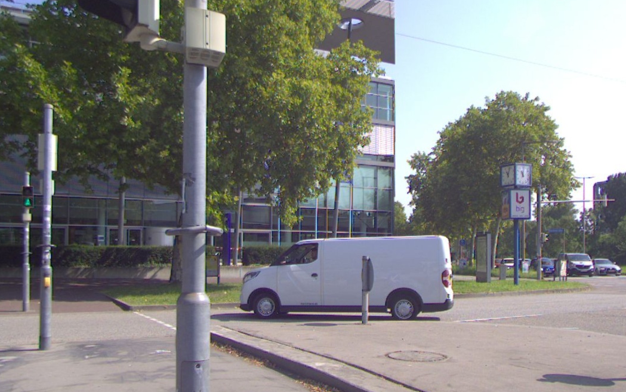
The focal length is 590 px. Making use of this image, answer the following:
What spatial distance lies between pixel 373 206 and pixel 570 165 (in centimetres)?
1758

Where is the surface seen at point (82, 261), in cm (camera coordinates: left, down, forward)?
(1164, 318, 2933)

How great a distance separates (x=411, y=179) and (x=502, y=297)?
51.2 meters

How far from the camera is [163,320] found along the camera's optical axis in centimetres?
1224

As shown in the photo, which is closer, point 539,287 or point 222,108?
point 222,108

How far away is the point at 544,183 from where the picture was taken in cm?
5029

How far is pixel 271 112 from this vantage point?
64.1ft

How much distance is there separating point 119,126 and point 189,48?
17.2m

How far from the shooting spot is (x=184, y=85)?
275cm

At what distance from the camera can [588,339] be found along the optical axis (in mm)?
8263

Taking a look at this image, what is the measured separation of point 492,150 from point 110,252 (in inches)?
1325

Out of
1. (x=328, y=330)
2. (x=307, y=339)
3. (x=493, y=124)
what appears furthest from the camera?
(x=493, y=124)

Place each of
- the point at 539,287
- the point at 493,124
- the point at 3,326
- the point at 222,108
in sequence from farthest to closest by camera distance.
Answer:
the point at 493,124, the point at 539,287, the point at 222,108, the point at 3,326

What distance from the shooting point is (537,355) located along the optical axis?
6.94 m

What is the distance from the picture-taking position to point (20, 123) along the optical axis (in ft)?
58.6

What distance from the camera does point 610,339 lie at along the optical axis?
8.28m

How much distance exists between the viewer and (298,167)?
21.7 meters

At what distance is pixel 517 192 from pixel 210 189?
578 inches

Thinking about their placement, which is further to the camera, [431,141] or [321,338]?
[431,141]

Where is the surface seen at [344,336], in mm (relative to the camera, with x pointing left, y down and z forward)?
(-462, 2007, 8633)

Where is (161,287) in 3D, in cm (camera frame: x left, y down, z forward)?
(529, 308, 2027)

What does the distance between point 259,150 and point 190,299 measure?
60.7 ft

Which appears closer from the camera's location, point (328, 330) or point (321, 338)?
point (321, 338)
